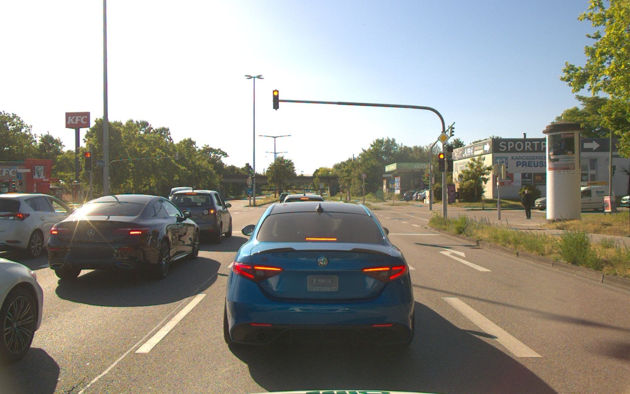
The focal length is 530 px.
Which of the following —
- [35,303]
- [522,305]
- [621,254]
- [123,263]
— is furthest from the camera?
[621,254]

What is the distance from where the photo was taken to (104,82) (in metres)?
25.3

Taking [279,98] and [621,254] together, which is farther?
[279,98]

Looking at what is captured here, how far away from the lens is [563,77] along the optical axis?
84.4 feet

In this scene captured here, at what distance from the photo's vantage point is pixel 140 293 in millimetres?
8239

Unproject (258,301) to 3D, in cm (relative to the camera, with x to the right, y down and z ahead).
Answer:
(-53, 87, 450)

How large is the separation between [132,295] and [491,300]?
539 centimetres

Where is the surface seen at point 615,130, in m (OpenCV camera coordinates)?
(9.93, -2.02, 17.82)

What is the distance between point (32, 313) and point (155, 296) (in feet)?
9.30

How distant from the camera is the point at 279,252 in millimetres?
4551

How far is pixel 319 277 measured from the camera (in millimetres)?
4532

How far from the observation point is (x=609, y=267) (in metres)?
10.2

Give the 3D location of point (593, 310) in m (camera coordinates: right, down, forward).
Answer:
(3.79, 1.54, 7.33)

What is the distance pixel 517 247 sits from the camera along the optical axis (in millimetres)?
14476

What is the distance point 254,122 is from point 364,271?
190ft

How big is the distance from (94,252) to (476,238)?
41.7ft

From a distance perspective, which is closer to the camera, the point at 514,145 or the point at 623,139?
the point at 623,139

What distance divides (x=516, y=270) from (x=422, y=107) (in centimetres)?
1470

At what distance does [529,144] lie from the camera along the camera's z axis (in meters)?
55.7

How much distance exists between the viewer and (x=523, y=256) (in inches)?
538

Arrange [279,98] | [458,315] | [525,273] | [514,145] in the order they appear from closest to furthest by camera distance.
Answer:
1. [458,315]
2. [525,273]
3. [279,98]
4. [514,145]

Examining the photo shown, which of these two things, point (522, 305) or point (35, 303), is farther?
point (522, 305)

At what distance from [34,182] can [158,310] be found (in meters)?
77.5
